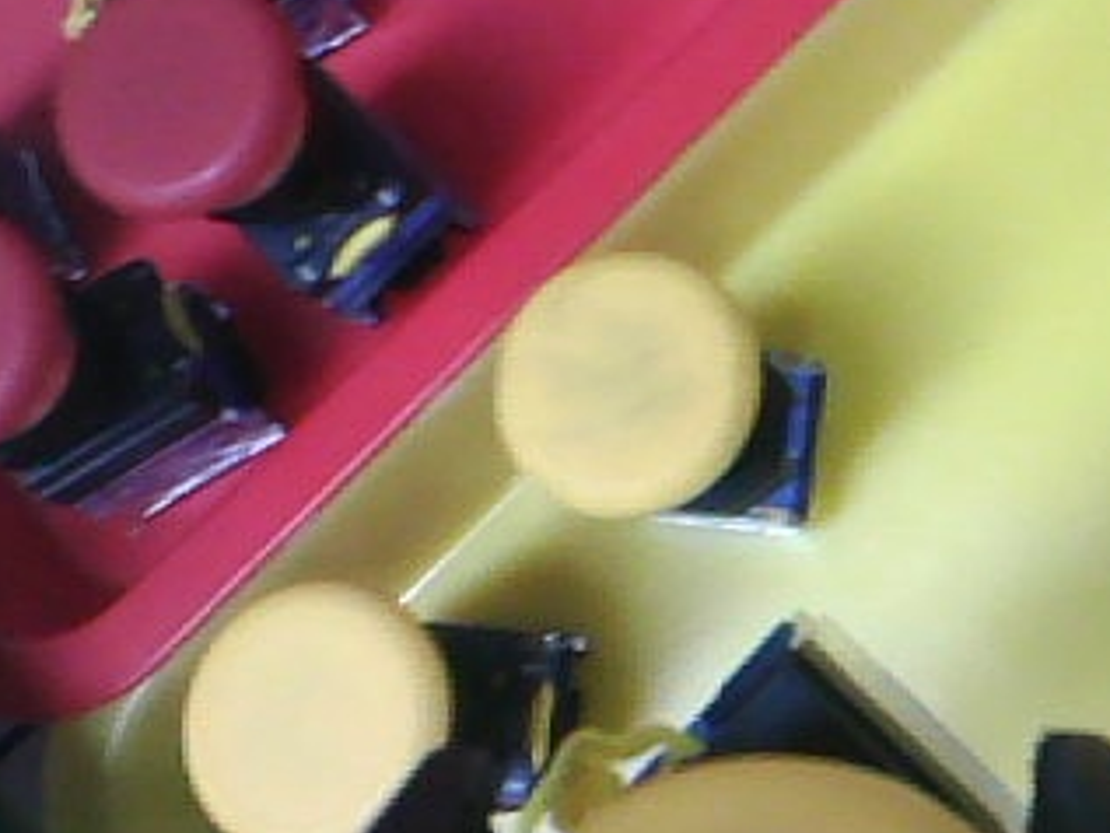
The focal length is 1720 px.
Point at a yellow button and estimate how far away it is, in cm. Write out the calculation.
Pixel: (323, 691)
Edge pixels: (215, 821), (401, 606)
Apparent size = sqrt((401 - 215)^2 + (821 - 606)^2) = 284 px
Real size: about 3.9 cm
Depth = focal length * real size / apparent size = 1720 * 3.9 / 284 = 23.6 cm
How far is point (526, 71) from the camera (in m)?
0.336
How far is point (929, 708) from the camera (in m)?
0.304
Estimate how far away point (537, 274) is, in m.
0.297
